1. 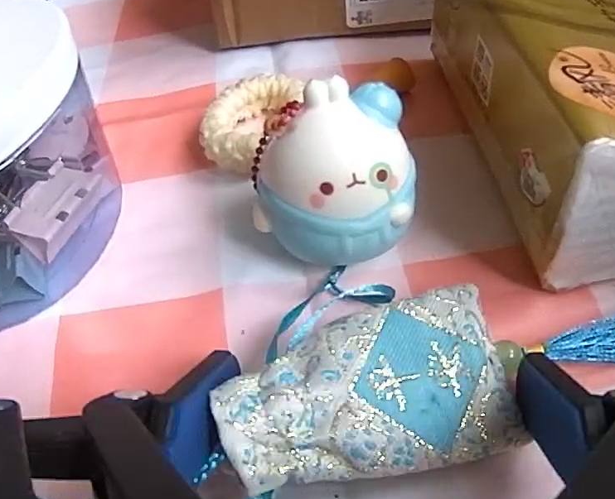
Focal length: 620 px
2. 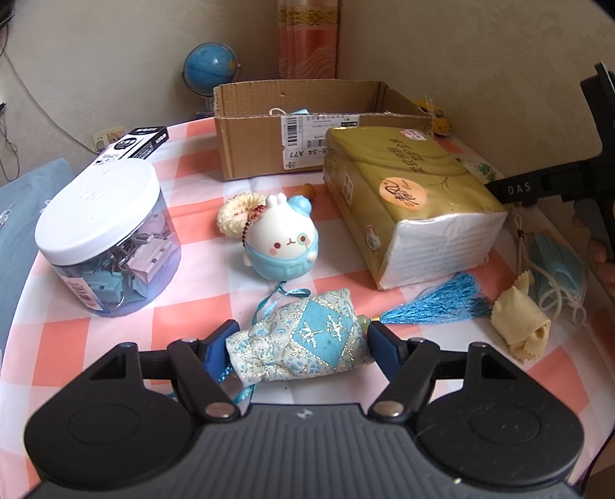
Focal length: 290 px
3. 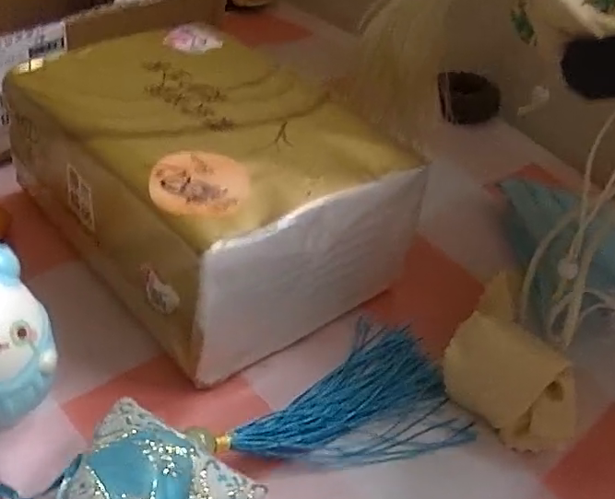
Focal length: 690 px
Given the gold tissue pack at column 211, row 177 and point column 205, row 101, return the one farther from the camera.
point column 205, row 101
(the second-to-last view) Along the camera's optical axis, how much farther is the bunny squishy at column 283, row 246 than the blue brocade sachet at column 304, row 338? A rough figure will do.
Roughly 32 millimeters.
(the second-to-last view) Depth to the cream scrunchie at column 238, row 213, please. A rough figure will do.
Depth: 217 millimeters.
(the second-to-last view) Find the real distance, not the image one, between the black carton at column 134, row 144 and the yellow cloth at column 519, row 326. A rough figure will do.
Roughly 450 millimeters in a straight line.
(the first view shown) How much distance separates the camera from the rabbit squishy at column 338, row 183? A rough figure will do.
161 millimeters, roughly.
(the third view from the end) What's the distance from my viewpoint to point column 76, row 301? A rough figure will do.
Roughly 191 millimeters.
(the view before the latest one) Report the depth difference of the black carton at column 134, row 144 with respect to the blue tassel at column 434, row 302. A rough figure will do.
by 137 millimeters
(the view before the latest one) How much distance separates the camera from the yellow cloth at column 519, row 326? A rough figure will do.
Maybe 140 millimeters.
